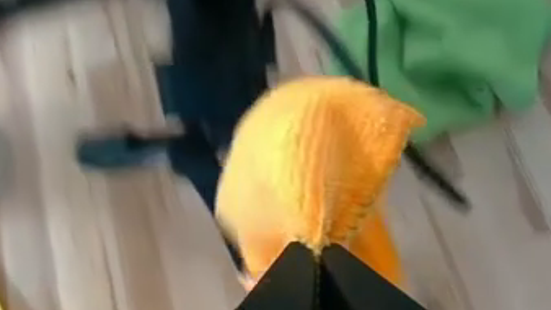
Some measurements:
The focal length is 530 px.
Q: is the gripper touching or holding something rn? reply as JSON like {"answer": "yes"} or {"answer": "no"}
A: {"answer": "yes"}
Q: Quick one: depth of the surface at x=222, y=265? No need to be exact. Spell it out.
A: Four hundred thirty-one millimetres.
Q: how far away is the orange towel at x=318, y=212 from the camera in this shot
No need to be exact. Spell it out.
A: One hundred thirteen millimetres.
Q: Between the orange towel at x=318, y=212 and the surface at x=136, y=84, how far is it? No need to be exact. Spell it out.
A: Four hundred twenty-two millimetres.
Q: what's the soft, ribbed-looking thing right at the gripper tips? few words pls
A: a piece of cloth
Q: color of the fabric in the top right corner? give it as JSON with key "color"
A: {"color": "green"}
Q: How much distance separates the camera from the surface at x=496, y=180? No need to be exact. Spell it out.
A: Four hundred thirty-five millimetres.
